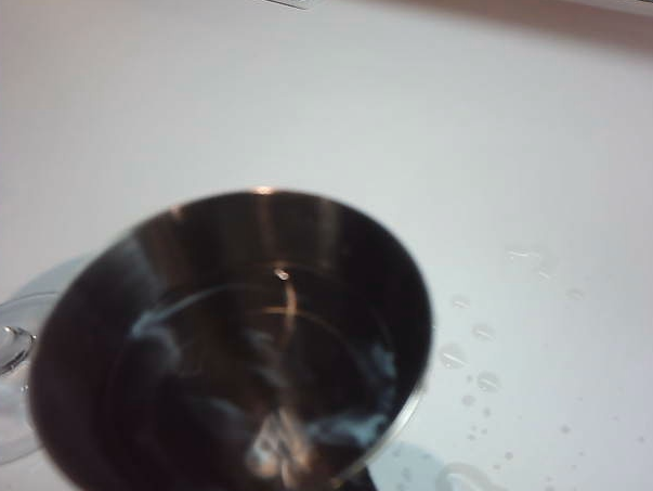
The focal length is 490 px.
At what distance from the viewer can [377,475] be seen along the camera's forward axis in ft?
0.521

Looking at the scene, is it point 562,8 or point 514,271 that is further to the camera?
point 562,8

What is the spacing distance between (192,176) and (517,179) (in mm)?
175

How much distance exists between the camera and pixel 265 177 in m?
0.269

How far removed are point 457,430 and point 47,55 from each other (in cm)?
40.6

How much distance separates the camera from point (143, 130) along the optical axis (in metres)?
0.309

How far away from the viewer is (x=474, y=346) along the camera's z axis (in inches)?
7.45

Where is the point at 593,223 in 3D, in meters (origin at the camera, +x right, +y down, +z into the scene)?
(0.126, -0.010, 0.230)

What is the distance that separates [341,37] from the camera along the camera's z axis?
385mm

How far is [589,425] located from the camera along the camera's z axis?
0.166 m

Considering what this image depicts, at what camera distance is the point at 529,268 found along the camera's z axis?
8.43 inches

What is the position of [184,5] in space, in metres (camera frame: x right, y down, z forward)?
(-0.128, -0.217, 0.448)

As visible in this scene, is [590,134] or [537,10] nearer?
[590,134]

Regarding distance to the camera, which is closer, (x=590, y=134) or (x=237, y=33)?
(x=590, y=134)

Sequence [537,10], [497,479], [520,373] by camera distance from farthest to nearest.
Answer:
[537,10] > [520,373] > [497,479]

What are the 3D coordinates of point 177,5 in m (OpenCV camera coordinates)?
(-0.135, -0.217, 0.449)

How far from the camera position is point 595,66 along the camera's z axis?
1.084 ft

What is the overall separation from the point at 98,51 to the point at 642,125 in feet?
1.273

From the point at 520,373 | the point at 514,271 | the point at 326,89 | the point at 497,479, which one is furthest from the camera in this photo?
the point at 326,89

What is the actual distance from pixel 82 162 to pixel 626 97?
0.331 metres

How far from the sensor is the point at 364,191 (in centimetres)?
25.6

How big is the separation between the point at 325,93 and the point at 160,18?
0.659 feet

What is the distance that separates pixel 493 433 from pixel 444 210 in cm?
11.1
